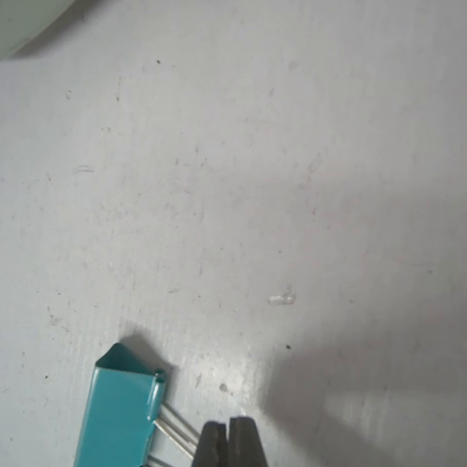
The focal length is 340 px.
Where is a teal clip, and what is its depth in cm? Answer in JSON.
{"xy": [128, 384], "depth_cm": 11.7}
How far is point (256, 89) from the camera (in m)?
0.10
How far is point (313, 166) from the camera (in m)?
0.09
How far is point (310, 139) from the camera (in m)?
0.09
